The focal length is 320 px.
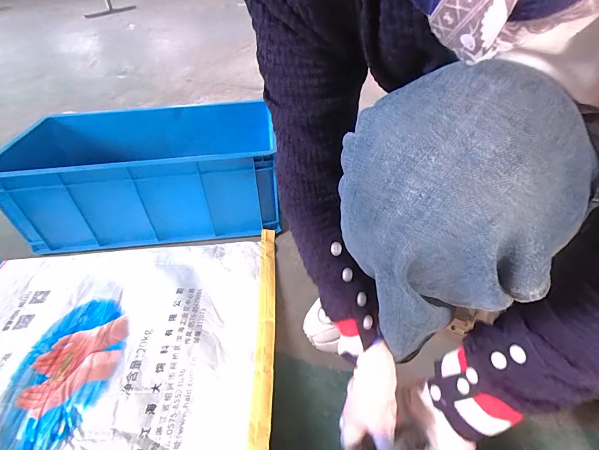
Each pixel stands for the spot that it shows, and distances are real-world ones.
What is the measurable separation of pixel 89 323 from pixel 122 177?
27.6 centimetres

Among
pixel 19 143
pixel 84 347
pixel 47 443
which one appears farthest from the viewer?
pixel 19 143

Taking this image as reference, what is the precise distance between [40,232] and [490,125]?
0.85 metres

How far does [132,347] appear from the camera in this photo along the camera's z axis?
54.5 cm

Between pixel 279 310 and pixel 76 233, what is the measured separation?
19.16 inches

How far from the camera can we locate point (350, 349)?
14.59 inches

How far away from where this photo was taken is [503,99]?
143 millimetres

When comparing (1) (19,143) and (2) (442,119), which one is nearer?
(2) (442,119)

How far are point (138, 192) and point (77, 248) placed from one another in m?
0.23

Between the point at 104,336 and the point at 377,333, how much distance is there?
1.568 feet

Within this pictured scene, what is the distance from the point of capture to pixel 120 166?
594mm

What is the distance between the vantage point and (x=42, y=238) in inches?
27.46

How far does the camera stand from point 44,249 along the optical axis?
28.31 inches

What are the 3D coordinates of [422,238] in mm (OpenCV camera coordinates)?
(61, 7, 162)

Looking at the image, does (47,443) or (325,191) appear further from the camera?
(47,443)

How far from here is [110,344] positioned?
0.56 meters

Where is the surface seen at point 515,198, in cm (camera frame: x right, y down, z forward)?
(9.2, -1.1, 14.0)

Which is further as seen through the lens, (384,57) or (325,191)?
(325,191)

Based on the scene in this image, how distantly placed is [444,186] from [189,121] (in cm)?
83.6

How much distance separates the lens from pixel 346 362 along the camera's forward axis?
1.695 feet

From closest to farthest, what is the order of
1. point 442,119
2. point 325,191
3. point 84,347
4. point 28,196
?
1. point 442,119
2. point 325,191
3. point 84,347
4. point 28,196

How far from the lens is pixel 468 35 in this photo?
132 mm

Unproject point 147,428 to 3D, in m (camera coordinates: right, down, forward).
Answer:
(-0.213, 0.284, 0.458)
